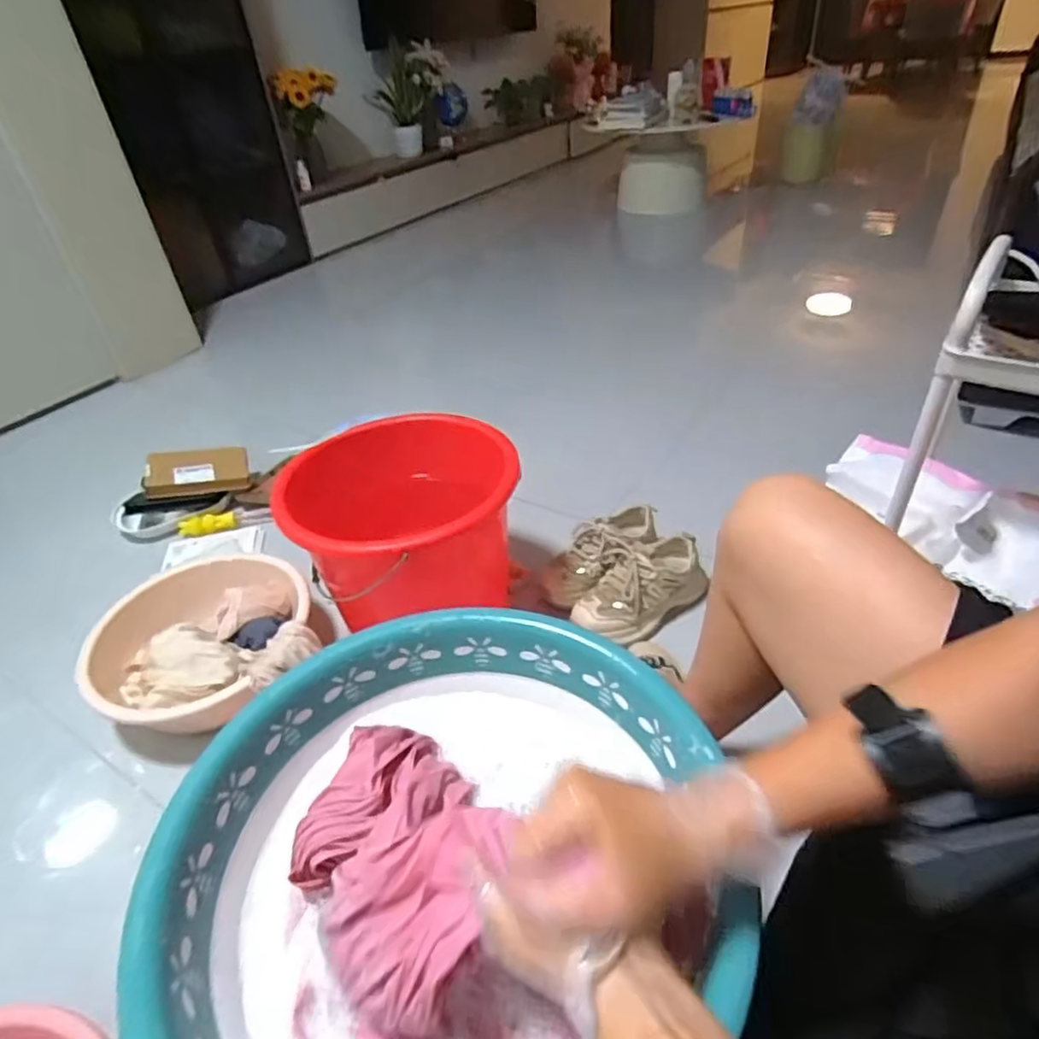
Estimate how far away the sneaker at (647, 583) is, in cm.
99.7
